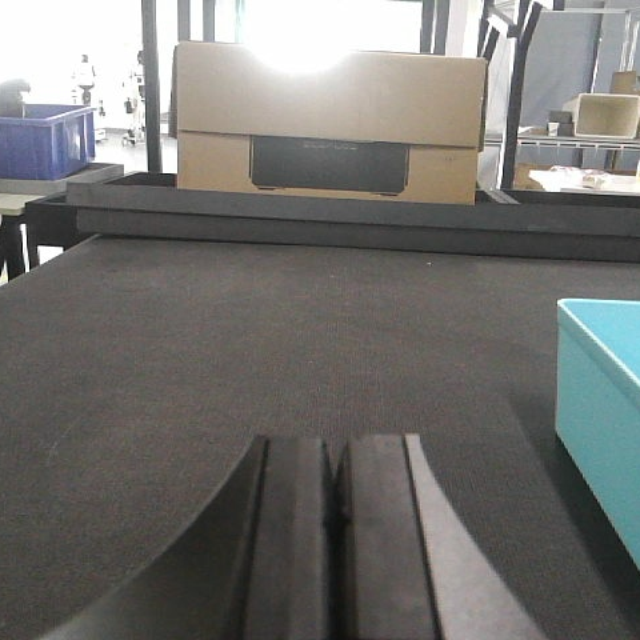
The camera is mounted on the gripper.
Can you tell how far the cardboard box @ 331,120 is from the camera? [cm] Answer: 96.7
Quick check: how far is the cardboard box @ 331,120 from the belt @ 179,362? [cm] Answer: 52.0
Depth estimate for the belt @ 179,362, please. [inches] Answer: 22.5
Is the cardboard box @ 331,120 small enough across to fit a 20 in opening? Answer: Yes.
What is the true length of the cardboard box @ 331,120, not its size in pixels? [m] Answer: 0.459
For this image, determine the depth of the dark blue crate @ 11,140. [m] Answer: 1.390
